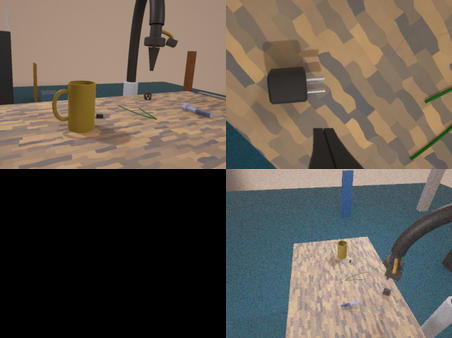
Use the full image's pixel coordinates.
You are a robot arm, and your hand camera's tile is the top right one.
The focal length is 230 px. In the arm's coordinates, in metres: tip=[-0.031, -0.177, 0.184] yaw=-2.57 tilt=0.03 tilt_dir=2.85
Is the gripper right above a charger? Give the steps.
Charger: pixel (291, 85)
Going straight down, the gripper lands at: (308, 73)
Offset right in the image ~ -0.017 m
Offset up in the image ~ -0.001 m
Image right, in the arm's axes = (cos(yaw), sin(yaw)) = (cos(-2.57), sin(-2.57)) = (-0.841, -0.541)
Image up, in the arm's axes = (-sin(yaw), cos(yaw)) = (0.541, -0.841)
Move = offset right * image right + offset up * image up = -0.017 * (-0.841, -0.541) + (-0.001) * (0.541, -0.841) = (0.014, 0.010) m
Target = tip + move = (-0.031, -0.177) + (0.014, 0.010) = (-0.017, -0.167) m
Distance to move = sqrt(0.014**2 + 0.010**2) = 0.017 m
Lined up (within 0.02 m)? 0.017 < 0.02, so yes
